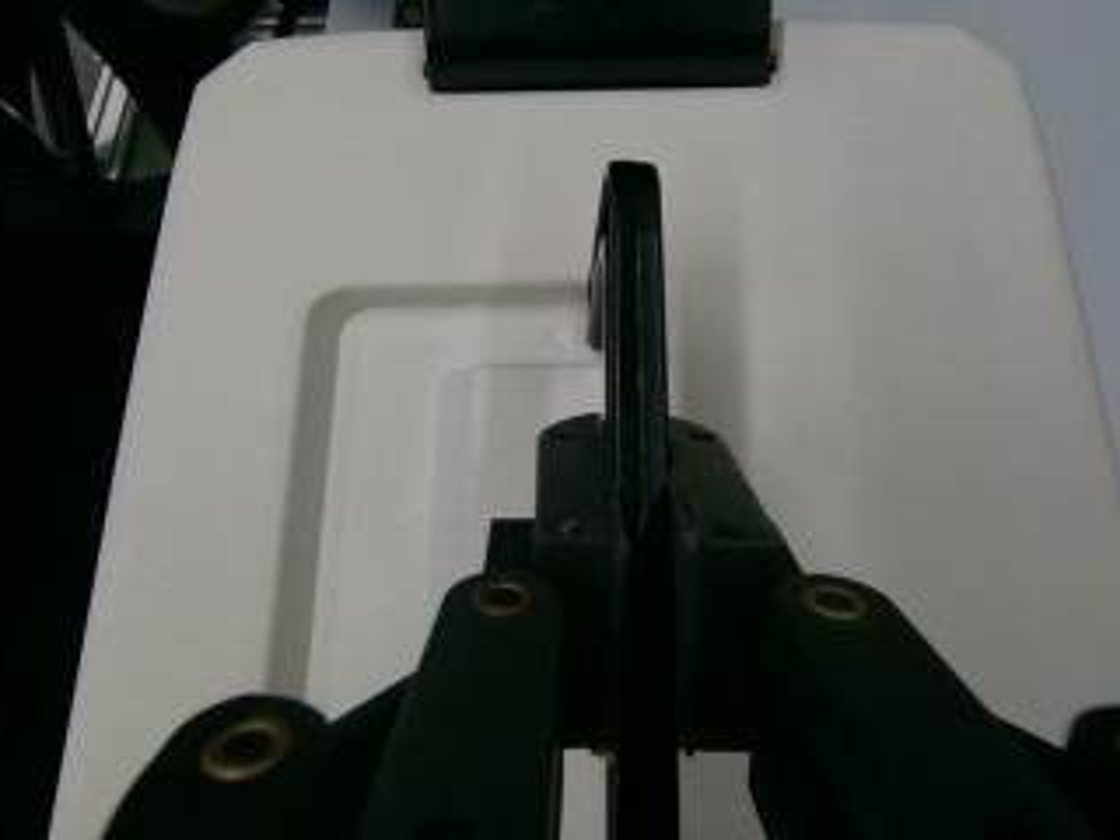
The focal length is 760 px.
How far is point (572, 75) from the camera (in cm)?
16.7
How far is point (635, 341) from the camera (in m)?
0.093
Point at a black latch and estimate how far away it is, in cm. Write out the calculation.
Position in the image: (505, 43)
Edge pixels: (428, 45), (771, 45)
Size in pixels = 771 - 428 = 343 px
True size ~ 7.4 cm
Distance from the camera = focal length * true size / size in pixels = 760 * 7.4 / 343 = 16.4 cm
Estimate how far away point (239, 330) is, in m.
0.153
